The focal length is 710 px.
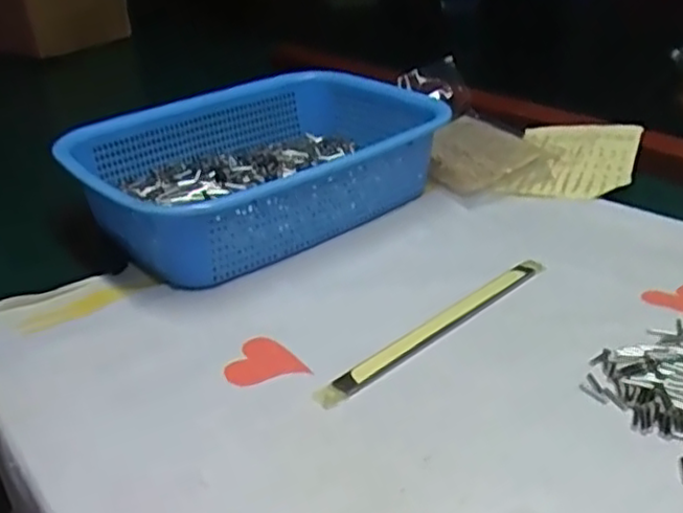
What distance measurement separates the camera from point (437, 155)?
0.63m

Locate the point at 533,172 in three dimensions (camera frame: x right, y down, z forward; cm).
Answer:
(16.1, -7.1, 59.6)

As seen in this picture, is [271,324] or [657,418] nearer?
[657,418]

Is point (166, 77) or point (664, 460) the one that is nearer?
point (664, 460)

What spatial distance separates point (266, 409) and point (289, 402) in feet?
0.04

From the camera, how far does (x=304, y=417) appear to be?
0.38 metres

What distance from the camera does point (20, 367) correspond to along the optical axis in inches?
17.08

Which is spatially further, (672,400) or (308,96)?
(308,96)

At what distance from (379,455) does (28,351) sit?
0.24m

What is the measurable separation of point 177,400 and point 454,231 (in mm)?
248

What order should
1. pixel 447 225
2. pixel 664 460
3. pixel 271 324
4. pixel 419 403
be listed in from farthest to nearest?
pixel 447 225
pixel 271 324
pixel 419 403
pixel 664 460

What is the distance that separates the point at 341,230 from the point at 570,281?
174 millimetres

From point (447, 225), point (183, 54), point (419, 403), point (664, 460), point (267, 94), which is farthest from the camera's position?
point (183, 54)

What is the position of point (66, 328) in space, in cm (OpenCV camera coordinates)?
(-18.0, 4.7, 46.6)

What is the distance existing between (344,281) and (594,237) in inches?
7.32

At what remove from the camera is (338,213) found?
532mm

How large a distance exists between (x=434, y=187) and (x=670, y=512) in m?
0.34

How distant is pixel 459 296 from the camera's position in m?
0.47

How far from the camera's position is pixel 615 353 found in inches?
15.91

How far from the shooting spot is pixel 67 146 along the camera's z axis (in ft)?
1.89

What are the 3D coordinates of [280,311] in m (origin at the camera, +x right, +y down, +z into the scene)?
(-0.039, 0.036, 0.462)

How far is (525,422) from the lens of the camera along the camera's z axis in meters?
0.37

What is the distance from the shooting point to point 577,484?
13.04 inches
